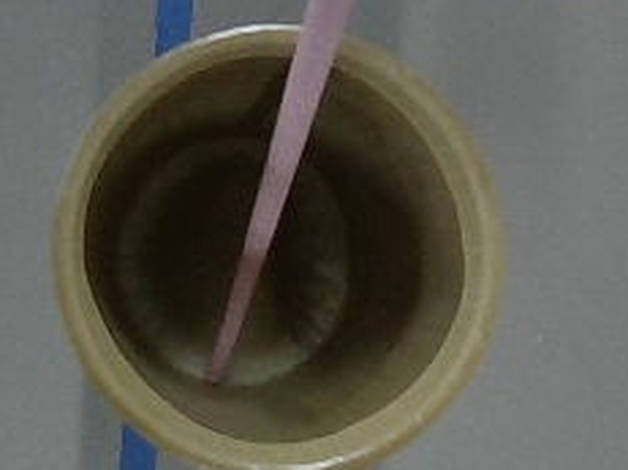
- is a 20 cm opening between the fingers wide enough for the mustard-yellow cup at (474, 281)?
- yes
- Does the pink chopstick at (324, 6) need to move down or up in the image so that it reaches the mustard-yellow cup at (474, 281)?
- down
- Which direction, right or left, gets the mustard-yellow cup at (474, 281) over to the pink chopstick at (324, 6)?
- left
